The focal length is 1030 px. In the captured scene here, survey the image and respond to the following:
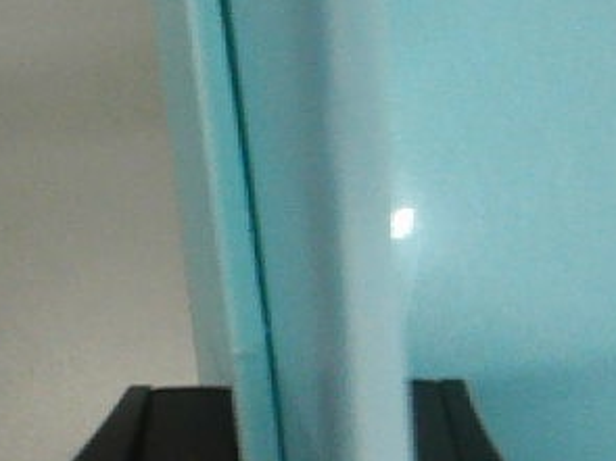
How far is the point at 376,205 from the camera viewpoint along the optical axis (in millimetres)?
73

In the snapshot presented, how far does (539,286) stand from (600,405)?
0.074 ft

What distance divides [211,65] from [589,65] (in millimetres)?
86

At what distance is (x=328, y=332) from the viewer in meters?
0.076

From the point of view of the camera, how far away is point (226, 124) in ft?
0.321

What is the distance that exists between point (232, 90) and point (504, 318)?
8.6 cm

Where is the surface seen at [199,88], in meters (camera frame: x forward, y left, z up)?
(0.099, 0.011, 0.014)

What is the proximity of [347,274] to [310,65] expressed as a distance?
15 millimetres

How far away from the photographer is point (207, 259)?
0.110 metres

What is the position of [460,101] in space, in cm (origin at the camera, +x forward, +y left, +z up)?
(16.3, -2.4, 2.1)

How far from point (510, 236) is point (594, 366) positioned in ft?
0.085

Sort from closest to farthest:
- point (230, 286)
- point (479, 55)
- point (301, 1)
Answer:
1. point (301, 1)
2. point (230, 286)
3. point (479, 55)

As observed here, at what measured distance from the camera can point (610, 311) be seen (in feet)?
0.561

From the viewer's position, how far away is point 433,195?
0.542 feet

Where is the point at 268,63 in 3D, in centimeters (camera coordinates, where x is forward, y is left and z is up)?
(8.6, 0.3, 1.4)

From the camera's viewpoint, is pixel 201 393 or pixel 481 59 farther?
pixel 481 59

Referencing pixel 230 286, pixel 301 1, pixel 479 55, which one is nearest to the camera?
pixel 301 1

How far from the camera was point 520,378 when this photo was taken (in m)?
0.171

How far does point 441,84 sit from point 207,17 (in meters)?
0.072

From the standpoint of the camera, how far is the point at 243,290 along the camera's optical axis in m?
0.096

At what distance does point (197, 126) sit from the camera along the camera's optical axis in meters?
0.106

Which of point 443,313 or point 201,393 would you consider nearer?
point 201,393
